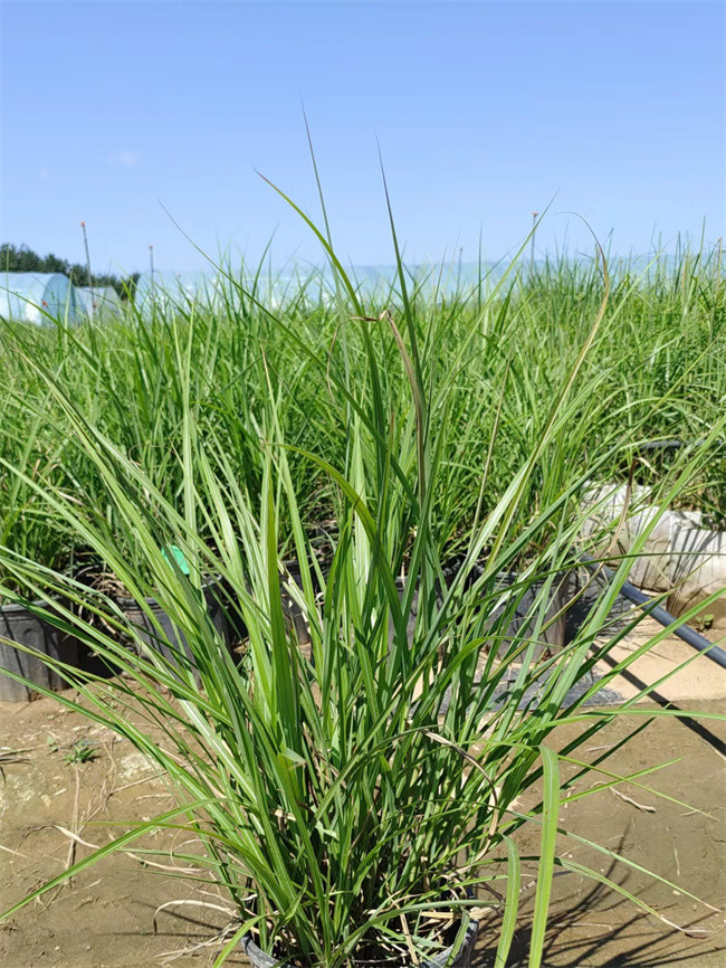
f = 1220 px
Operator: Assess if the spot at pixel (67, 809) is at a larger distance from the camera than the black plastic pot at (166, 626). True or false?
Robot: false
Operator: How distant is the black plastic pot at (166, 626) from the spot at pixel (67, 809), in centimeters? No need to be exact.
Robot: Around 60 centimeters.
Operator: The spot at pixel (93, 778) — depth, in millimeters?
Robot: Approximately 2472 millimeters.
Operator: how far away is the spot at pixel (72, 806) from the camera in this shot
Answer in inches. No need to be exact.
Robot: About 94 inches.
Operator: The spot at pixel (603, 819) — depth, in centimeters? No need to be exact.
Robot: Its depth is about 230 centimeters.
